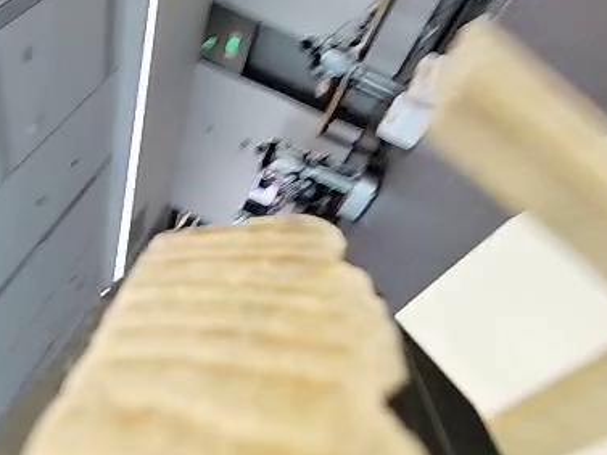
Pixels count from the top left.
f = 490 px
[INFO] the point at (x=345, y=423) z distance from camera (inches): 2.3
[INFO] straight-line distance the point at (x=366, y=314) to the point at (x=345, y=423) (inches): 0.7
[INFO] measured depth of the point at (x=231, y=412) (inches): 2.3
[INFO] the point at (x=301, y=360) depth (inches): 2.5
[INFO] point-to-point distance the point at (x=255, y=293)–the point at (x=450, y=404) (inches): 1.2
